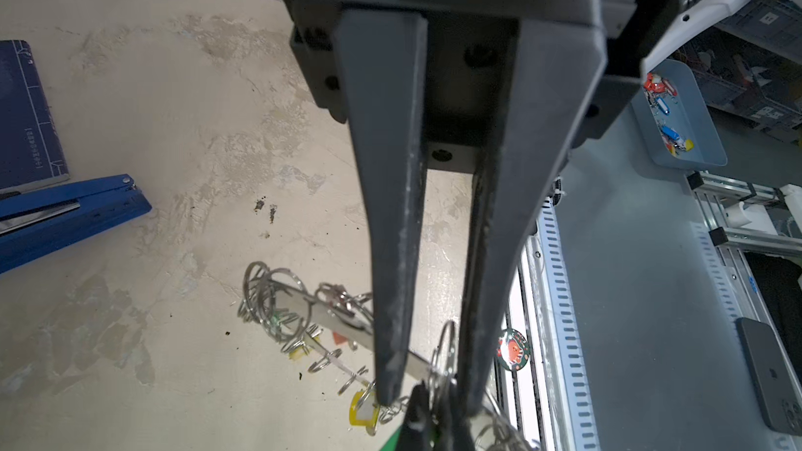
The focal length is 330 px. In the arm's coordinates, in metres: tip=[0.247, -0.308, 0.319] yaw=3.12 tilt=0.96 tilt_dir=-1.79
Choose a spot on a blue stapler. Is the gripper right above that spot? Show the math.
Blue stapler: at (56, 221)
Spot straight below the gripper: (429, 400)
Gap right in the image ≈ -0.288 m
Gap up in the image ≈ 0.136 m
Image right, in the arm's axes = (cos(yaw), sin(yaw)) = (cos(3.12), sin(3.12)) = (-1.000, 0.022)
Image up, in the arm's axes = (-sin(yaw), cos(yaw)) = (-0.022, -1.000)
Move = gap right × image right + gap up × image up = -0.288 × (-1.000, 0.022) + 0.136 × (-0.022, -1.000) = (0.285, -0.142) m
New position = tip + move = (0.247, -0.308) + (0.285, -0.142) = (0.532, -0.450) m
Length of the move = √(0.285² + (-0.142)²) = 0.318 m
Lined up (within 0.02 m)? 0.318 ≥ 0.02, so no
